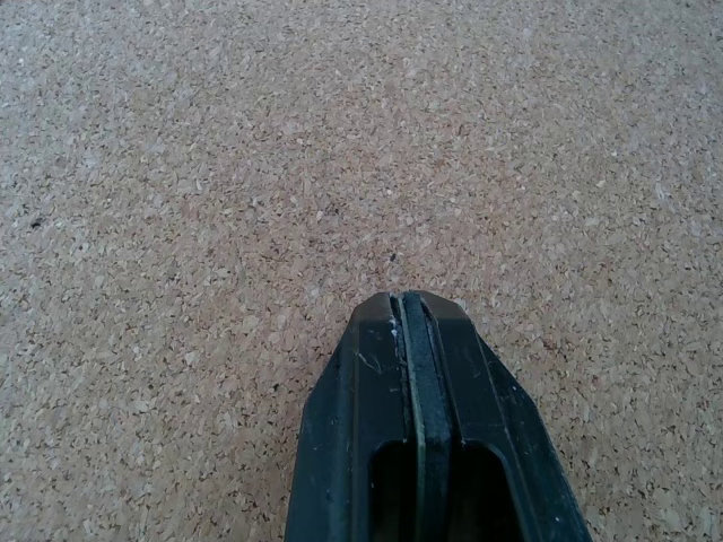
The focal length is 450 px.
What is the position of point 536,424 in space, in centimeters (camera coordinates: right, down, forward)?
(2.5, 2.2, 6.3)

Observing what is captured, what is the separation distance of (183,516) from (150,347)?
37mm

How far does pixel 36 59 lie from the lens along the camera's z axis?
0.14m

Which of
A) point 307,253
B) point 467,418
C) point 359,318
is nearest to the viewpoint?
point 467,418

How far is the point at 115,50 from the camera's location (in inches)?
5.48

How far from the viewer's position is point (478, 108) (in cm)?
13.3

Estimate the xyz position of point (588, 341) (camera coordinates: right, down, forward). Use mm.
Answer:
(54, 17, 106)

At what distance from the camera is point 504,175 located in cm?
12.4

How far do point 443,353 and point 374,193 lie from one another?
0.06 m

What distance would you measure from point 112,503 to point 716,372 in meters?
0.14

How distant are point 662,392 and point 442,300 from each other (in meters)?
0.06

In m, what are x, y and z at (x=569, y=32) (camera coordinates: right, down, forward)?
(0.070, -0.081, 0.147)

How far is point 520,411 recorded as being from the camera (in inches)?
2.54

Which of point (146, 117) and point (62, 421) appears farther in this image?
point (146, 117)

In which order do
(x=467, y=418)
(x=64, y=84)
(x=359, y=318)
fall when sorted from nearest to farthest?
(x=467, y=418), (x=359, y=318), (x=64, y=84)

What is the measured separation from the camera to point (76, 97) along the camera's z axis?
0.431 feet

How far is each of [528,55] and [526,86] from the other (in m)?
0.01

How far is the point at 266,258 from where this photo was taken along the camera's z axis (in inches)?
4.42

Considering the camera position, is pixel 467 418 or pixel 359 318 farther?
pixel 359 318

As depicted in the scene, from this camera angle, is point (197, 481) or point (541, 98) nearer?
point (197, 481)

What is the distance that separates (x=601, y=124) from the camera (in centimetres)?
13.2

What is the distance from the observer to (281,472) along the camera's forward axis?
93 mm

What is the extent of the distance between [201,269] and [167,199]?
0.93 inches
